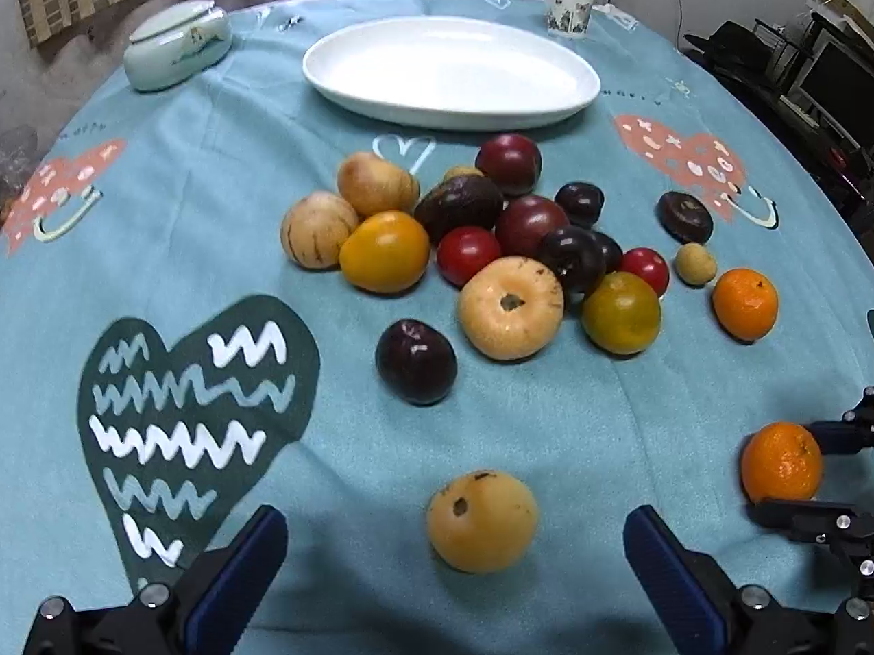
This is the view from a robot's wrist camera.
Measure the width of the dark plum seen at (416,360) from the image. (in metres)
About 0.035 m.
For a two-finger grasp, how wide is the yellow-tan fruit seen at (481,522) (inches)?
About 1.5 in.
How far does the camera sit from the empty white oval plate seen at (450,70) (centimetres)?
About 30.7 cm.
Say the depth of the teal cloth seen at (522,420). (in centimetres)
About 17.9 cm.
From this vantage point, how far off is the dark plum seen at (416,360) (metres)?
About 0.162 m.
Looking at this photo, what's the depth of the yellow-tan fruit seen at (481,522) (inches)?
About 5.3 in.
